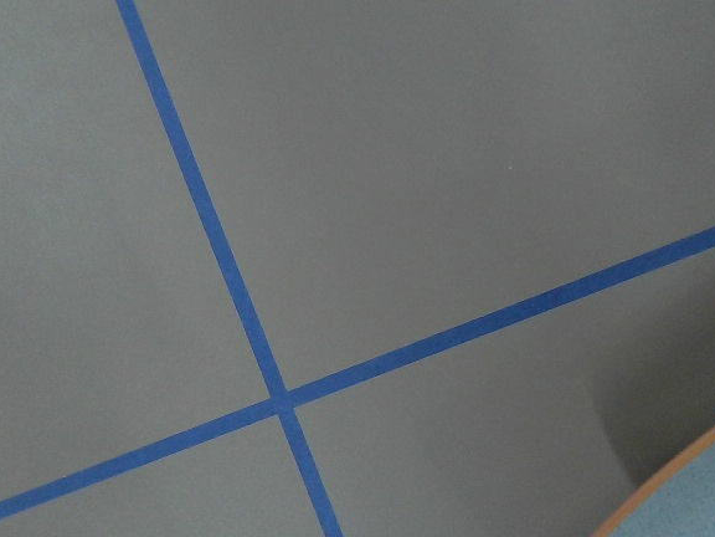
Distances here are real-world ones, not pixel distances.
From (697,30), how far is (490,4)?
11.0cm

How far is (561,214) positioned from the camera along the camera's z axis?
0.315m

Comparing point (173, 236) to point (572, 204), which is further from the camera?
point (173, 236)

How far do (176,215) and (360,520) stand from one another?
0.672ft

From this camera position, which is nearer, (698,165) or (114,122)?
(698,165)

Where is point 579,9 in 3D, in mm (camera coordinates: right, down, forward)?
(120, -141, 311)

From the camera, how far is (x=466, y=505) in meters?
0.324

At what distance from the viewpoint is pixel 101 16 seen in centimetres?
33.6

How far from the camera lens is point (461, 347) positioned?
322mm

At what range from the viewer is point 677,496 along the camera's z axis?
256 millimetres

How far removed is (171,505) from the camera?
0.341 meters

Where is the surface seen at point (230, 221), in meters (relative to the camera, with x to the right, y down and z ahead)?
(-0.074, -0.027, 0.333)

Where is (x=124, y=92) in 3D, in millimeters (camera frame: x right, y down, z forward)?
(-137, -103, 336)

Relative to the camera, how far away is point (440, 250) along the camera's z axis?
32.2 centimetres

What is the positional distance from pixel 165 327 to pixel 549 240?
0.736ft

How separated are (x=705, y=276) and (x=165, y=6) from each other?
1.107 feet

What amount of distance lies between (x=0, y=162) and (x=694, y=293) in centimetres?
40.5

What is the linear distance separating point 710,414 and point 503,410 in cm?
10.9

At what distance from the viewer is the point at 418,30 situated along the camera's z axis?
1.048ft

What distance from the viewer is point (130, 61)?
1.101 feet

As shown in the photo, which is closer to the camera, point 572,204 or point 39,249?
point 572,204
